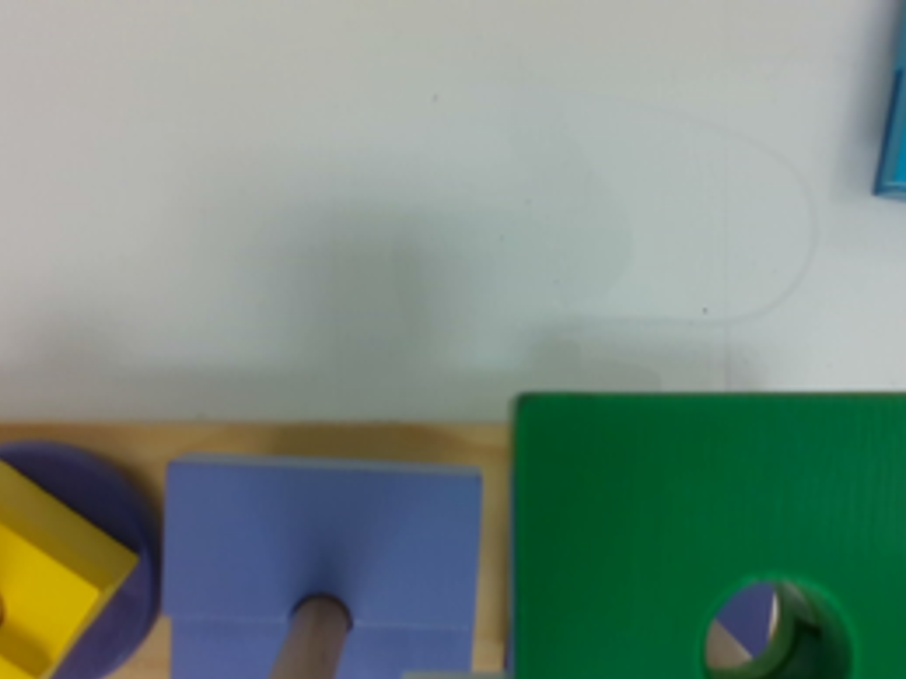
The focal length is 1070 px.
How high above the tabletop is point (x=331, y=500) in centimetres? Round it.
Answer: 9
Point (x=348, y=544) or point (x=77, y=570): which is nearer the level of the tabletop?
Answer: point (x=77, y=570)
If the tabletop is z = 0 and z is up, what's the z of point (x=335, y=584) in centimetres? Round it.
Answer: 9
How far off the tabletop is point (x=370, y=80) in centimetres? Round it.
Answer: 0
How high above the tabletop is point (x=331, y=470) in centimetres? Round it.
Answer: 9
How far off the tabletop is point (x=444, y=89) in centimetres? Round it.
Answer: 0
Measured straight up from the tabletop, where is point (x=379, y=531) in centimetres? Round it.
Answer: 9
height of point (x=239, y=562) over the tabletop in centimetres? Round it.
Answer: 9
